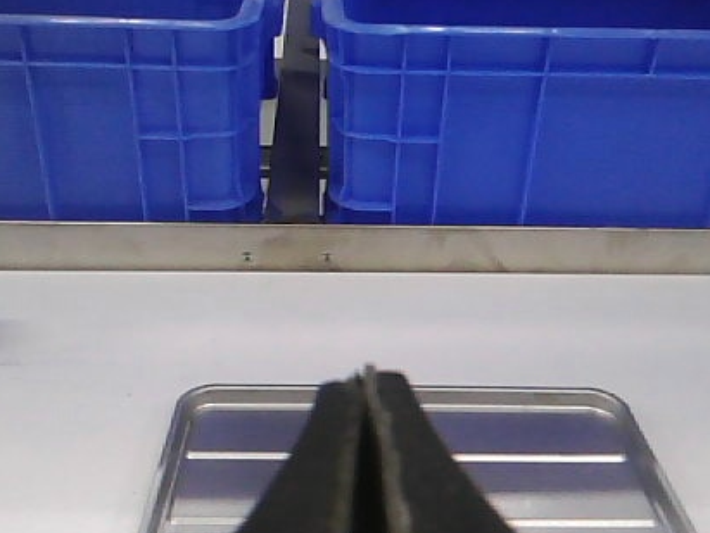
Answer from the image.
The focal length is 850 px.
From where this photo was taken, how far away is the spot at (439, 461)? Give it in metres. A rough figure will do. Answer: 0.09 metres
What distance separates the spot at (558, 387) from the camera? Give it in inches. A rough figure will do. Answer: 19 inches
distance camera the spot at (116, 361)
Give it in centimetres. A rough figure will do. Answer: 50 centimetres
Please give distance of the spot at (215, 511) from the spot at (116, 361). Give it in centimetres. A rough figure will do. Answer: 14 centimetres
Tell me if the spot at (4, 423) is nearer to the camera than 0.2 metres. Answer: no
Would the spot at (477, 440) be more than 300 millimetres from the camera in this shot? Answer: yes
